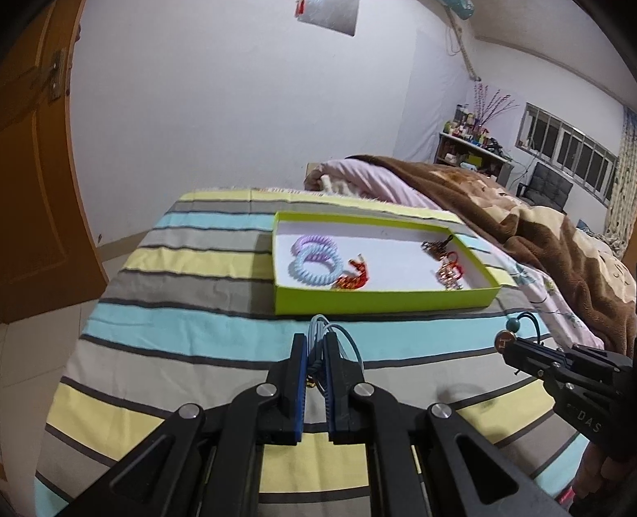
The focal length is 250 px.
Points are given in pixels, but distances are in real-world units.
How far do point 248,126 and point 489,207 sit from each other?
1.117m

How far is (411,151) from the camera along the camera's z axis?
6.356 ft

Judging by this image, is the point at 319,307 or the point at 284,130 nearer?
the point at 319,307

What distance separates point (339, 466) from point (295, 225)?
282 mm

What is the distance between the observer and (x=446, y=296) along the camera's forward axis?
0.241 meters

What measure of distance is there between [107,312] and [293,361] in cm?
21.7

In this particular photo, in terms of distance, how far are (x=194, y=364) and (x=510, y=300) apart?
392 millimetres

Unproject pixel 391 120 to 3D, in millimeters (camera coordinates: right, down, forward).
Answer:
(545, -1035, 1613)

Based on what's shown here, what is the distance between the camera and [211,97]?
0.902 metres

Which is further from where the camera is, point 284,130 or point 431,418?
point 284,130

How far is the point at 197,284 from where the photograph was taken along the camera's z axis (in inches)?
9.30

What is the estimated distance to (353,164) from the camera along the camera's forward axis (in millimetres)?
723

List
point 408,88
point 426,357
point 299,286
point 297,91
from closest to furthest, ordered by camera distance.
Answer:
point 426,357, point 299,286, point 297,91, point 408,88

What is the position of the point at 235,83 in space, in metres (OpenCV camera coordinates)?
(-0.381, -0.831, 0.924)

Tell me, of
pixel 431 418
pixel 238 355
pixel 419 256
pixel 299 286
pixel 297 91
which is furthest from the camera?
pixel 297 91

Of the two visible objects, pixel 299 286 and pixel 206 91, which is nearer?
pixel 299 286

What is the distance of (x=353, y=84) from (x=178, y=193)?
1190 mm

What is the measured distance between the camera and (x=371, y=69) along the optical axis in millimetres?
1260

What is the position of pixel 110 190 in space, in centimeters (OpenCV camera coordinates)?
(-95.0, -33.5, 83.2)

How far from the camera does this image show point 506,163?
1692 millimetres

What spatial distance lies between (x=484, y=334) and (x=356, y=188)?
21.85 inches

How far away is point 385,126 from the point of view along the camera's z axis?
5.303 ft

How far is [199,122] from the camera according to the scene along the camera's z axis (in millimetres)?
944
